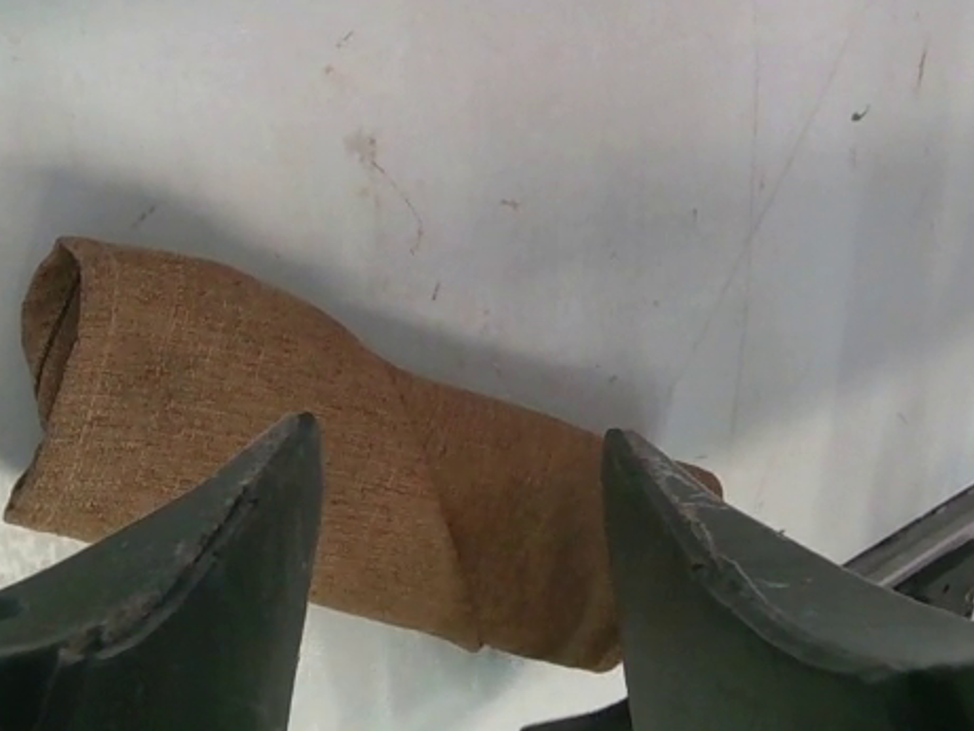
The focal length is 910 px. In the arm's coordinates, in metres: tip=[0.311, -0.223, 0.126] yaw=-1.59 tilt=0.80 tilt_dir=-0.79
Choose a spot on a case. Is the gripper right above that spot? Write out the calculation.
Case: pixel (201, 385)
Spot straight below the gripper: (231, 303)
Offset right in the image ~ -0.012 m
Offset up in the image ~ -0.018 m
Image right, in the arm's axes = (cos(yaw), sin(yaw)) = (cos(-1.59), sin(-1.59)) = (-0.019, -1.000)
Image up, in the arm's axes = (-sin(yaw), cos(yaw)) = (1.000, -0.019)
Move = offset right * image right + offset up * image up = -0.012 * (-0.019, -1.000) + (-0.018) * (1.000, -0.019) = (-0.018, 0.012) m
Target = tip + move = (0.311, -0.223) + (-0.018, 0.012) = (0.293, -0.211) m
Distance to move = sqrt((-0.018)**2 + 0.012**2) = 0.022 m
Lined up (within 0.02 m)? 0.022 >= 0.02, so no
